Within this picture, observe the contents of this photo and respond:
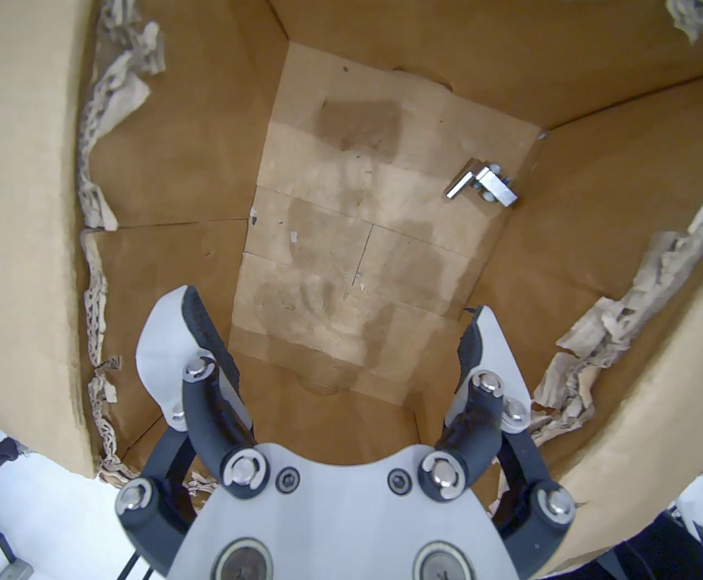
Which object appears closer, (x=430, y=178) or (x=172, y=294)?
(x=172, y=294)

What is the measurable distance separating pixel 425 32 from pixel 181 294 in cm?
18.6

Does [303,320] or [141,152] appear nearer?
[141,152]

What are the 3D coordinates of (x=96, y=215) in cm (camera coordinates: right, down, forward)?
(-10.8, -3.2, 10.3)

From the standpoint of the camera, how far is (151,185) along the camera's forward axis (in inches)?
4.94

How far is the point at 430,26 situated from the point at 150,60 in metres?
0.138

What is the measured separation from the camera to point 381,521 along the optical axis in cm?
5.0

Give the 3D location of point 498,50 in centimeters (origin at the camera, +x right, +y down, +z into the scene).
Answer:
(7.9, -12.9, 13.7)

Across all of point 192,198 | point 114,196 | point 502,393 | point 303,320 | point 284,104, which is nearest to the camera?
point 502,393

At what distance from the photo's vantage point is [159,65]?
99mm

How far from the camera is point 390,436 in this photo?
0.254m

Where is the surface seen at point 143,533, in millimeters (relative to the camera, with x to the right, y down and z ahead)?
(-47, 55, 52)

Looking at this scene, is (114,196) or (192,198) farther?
(192,198)

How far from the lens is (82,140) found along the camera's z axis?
8.7 centimetres

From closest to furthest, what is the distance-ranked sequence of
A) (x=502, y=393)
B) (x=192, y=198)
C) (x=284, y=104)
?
(x=502, y=393) < (x=192, y=198) < (x=284, y=104)

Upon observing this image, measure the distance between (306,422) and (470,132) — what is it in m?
0.290

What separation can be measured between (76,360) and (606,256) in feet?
0.858

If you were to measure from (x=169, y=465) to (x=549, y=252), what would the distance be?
0.215 meters

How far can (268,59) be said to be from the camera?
179mm

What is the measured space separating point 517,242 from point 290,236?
0.628 feet

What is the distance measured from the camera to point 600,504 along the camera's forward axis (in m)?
0.116

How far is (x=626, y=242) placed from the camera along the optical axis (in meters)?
0.120

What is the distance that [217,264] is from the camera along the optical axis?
219 mm
